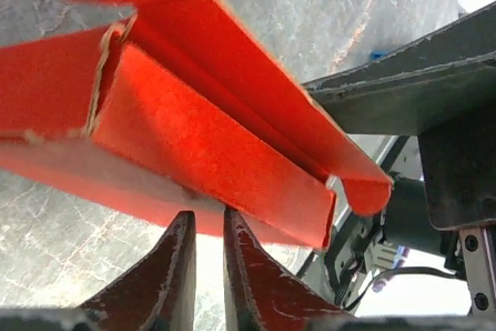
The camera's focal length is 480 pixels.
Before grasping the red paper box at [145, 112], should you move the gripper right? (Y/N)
N
